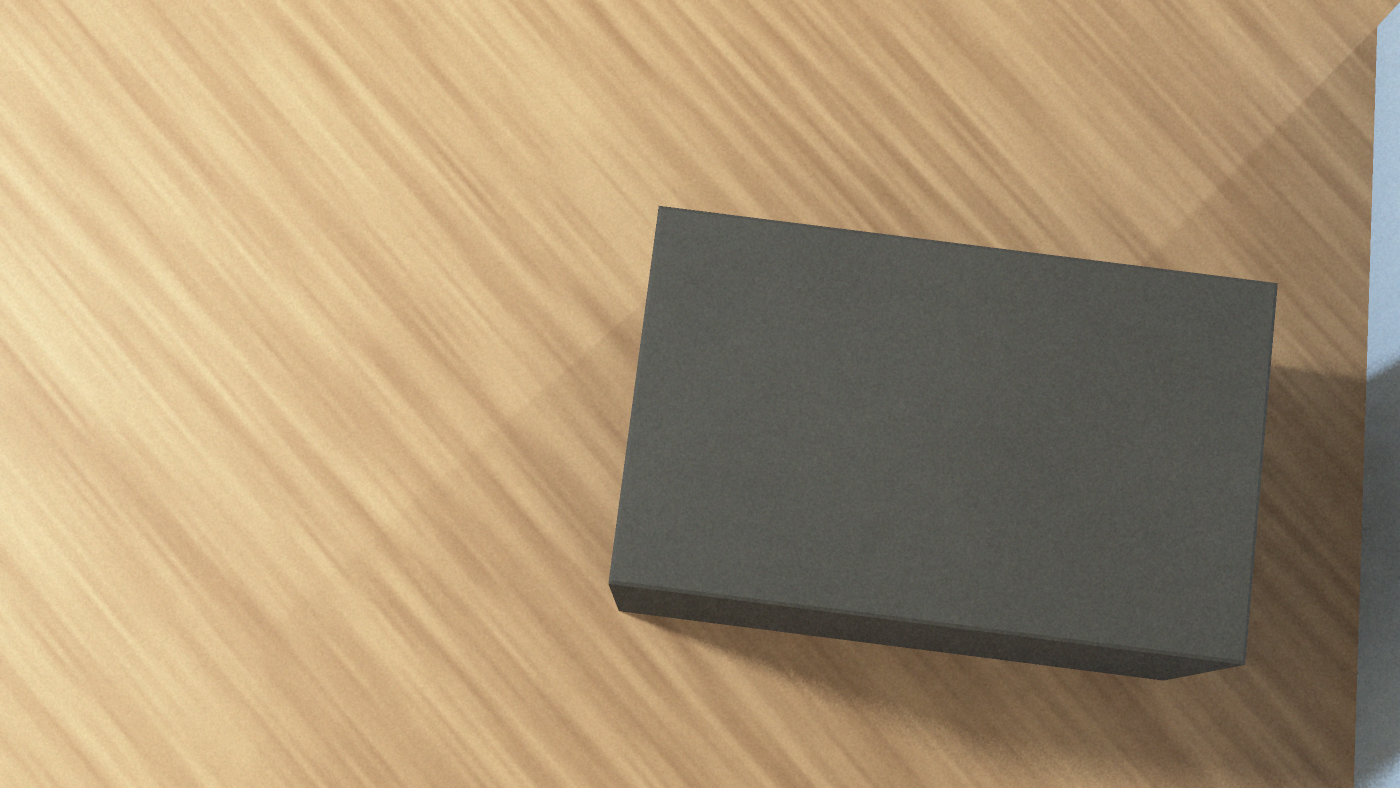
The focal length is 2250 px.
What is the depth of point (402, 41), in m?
0.586
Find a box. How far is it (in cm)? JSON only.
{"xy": [945, 447], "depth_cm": 48.4}
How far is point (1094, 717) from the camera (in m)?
0.558
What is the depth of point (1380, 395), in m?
0.560
